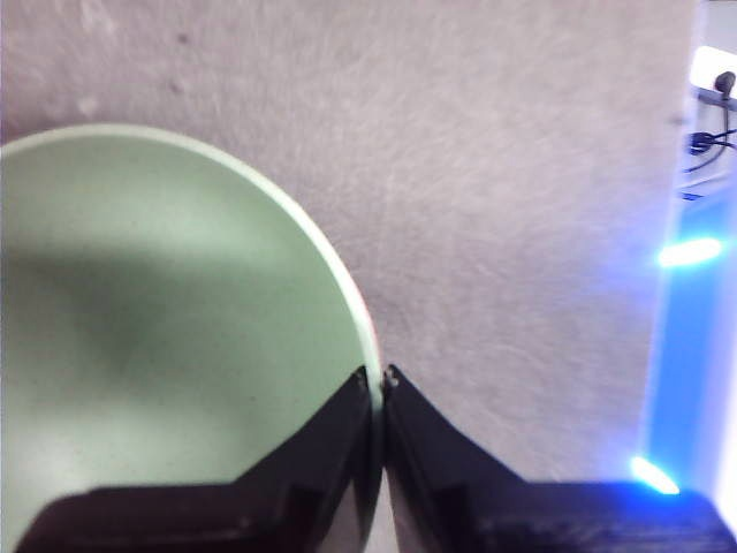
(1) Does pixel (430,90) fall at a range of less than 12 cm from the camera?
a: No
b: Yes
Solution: a
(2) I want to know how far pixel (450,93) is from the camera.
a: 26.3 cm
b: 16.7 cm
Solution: a
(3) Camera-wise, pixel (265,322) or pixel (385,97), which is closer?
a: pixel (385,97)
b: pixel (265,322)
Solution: b
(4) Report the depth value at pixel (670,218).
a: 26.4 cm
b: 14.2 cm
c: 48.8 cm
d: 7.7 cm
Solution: a
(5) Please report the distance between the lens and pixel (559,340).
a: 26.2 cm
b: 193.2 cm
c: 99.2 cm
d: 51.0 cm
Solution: a
